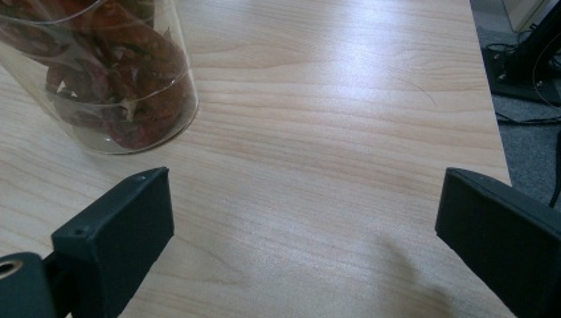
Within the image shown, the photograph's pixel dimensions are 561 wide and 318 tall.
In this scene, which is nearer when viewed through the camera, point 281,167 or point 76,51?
point 76,51

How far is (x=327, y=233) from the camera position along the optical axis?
4.40 inches

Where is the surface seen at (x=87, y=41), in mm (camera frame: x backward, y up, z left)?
(-87, 36, 59)

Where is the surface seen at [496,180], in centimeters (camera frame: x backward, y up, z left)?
(-7.5, -0.6, -5.7)

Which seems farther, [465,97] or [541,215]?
[465,97]

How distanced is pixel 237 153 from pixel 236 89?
1.69 inches

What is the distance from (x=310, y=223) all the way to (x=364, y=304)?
34 mm

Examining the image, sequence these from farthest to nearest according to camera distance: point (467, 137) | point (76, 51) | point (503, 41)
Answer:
point (503, 41) > point (467, 137) > point (76, 51)

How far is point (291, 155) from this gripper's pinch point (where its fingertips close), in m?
0.022

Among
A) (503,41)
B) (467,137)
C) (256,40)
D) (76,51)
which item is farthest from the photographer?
(503,41)

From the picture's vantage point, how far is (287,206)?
11.8 cm

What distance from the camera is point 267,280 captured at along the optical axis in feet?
0.332

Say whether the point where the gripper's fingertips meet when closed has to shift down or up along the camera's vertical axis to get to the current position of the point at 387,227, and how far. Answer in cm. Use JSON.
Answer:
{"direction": "down", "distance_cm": 2.1}

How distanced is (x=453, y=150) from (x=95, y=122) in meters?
0.158

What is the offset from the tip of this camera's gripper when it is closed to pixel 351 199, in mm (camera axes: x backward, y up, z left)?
(-8, -10, -21)

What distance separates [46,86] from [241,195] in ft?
0.256

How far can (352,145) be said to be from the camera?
0.137 metres

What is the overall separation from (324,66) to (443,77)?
0.231ft

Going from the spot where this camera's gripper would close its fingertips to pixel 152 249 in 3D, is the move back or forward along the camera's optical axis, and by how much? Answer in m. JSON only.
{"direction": "back", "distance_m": 0.035}

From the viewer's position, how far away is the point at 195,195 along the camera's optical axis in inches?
4.70

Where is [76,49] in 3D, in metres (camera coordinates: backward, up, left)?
(-0.087, 0.033, 0.062)

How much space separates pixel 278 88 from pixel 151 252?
110 millimetres

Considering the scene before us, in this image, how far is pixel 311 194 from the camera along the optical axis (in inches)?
4.78

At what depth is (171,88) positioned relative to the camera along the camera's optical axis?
120mm

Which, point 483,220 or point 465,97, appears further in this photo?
point 465,97

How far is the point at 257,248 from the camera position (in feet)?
0.353

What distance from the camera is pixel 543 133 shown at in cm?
104.2
